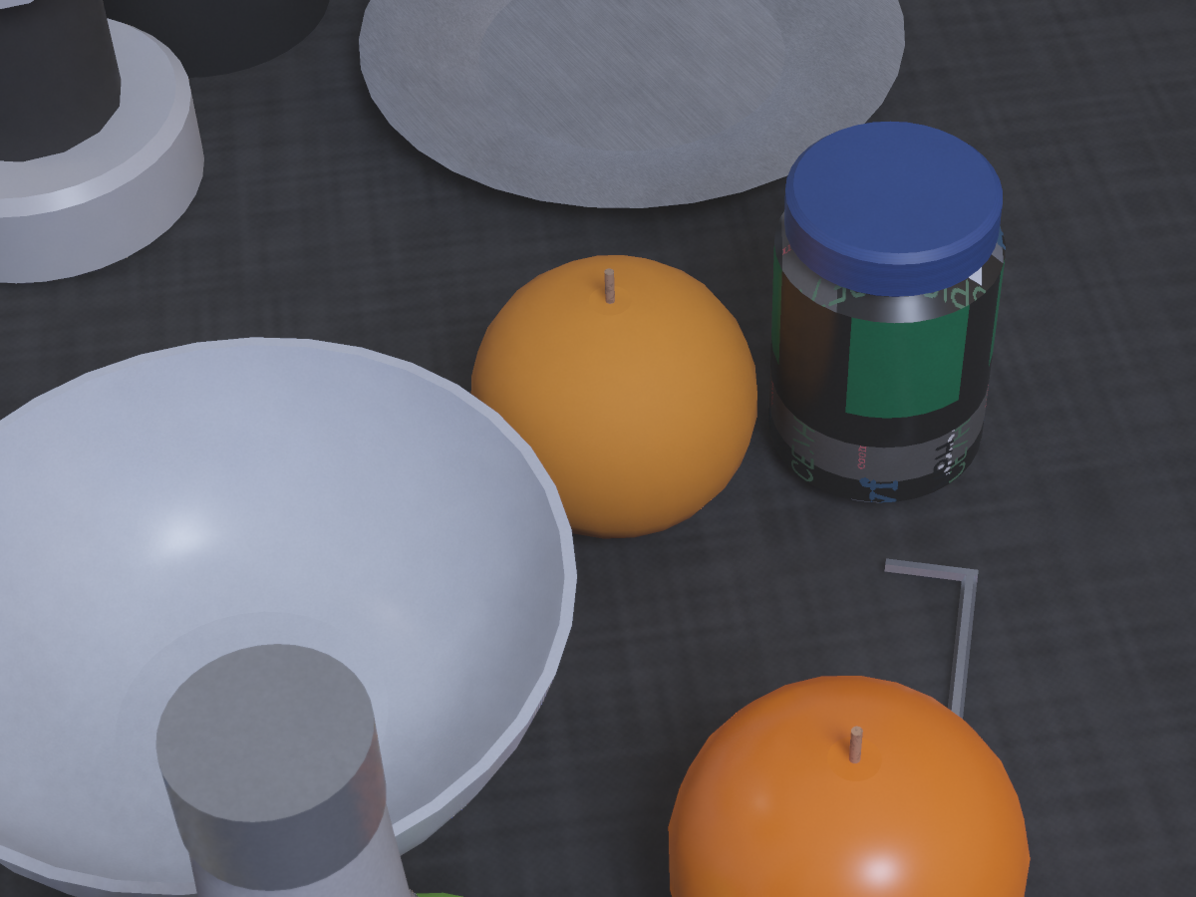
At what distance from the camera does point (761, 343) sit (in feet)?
2.275

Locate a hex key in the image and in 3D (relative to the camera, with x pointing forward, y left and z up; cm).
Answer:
[962,619], at (61.5, -9.7, -4.6)

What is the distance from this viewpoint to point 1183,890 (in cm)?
56.0

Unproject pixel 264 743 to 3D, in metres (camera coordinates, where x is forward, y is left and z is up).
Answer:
(0.316, 0.046, -0.040)

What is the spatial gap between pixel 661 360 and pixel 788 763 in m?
0.134

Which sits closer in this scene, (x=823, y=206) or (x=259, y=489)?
(x=823, y=206)

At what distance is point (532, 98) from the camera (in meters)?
0.770

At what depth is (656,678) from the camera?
609 mm

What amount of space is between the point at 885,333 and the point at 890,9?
22.3 centimetres

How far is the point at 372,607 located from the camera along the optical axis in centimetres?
62.1

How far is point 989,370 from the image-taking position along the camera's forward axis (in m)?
0.631

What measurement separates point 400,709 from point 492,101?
0.823 feet

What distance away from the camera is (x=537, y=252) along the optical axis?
72.4cm

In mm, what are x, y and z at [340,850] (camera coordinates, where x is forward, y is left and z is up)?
(318, 36, -56)

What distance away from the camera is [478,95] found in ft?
2.524

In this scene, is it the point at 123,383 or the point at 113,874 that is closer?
the point at 113,874

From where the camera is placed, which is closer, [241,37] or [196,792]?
[196,792]

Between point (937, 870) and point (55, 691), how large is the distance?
242mm
